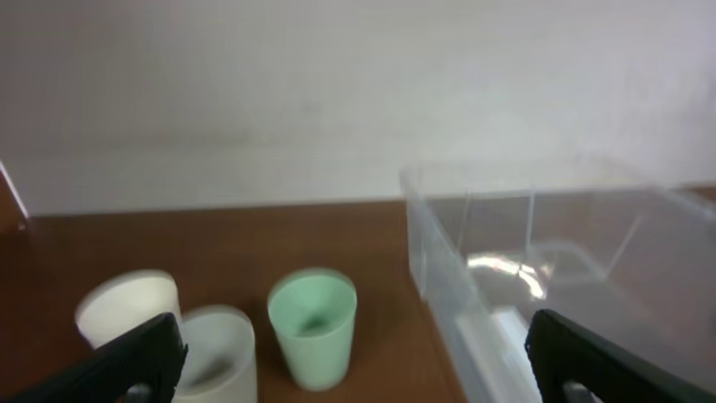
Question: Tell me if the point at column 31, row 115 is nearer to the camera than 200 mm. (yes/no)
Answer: no

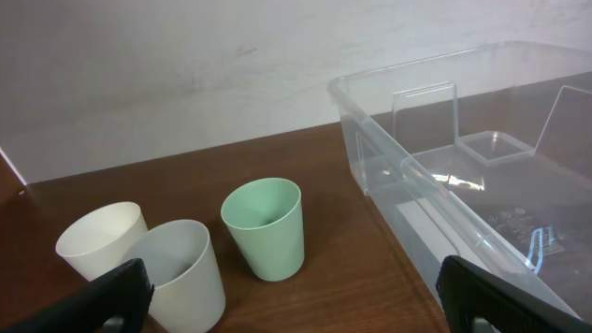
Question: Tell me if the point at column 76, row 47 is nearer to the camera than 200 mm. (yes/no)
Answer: no

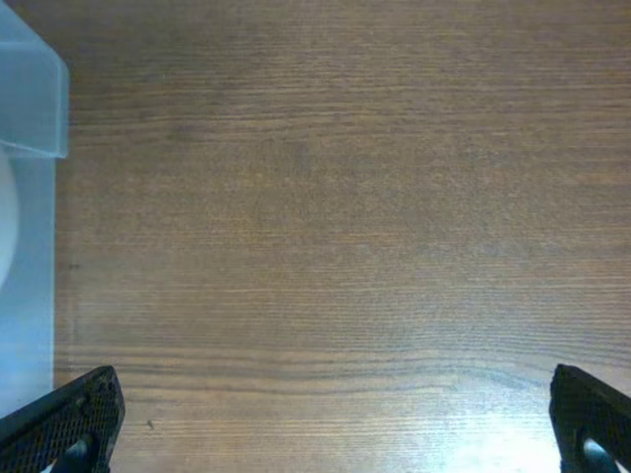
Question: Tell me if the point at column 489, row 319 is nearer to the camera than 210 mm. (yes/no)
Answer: no

